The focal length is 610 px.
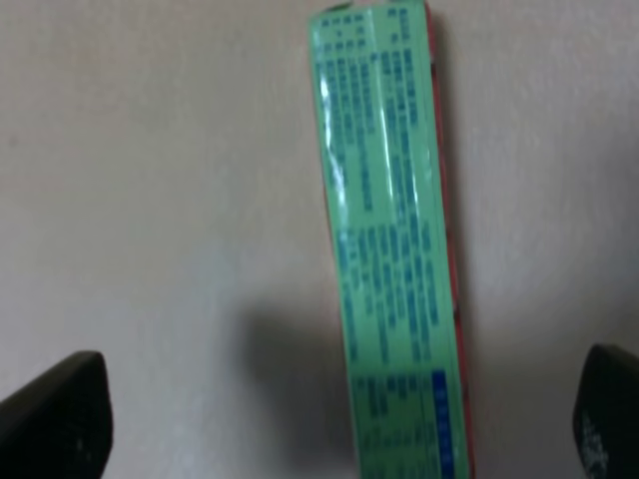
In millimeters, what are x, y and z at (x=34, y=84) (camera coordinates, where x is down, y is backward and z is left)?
(-43, -171, 80)

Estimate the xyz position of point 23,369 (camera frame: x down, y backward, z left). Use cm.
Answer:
(3.9, -18.1, 8.7)

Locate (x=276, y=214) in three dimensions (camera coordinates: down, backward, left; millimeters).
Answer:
(-6, -171, 12)

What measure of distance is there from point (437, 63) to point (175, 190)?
0.08 metres

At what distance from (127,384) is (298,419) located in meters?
0.05

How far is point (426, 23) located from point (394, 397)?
0.307 ft

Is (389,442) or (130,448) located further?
(130,448)

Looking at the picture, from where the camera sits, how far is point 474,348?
0.565 feet

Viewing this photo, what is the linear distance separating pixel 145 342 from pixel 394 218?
0.08 meters

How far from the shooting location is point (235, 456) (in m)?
0.18

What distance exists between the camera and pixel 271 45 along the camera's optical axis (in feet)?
0.55

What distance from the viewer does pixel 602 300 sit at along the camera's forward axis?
0.17 meters

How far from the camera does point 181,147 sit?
0.17m

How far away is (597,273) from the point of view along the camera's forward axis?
0.17 m

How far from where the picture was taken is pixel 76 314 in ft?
0.58

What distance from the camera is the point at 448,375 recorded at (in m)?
0.16

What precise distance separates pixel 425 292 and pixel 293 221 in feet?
0.14

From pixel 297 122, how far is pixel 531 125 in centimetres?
6.3

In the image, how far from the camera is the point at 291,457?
179mm

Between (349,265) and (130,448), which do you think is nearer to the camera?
(349,265)
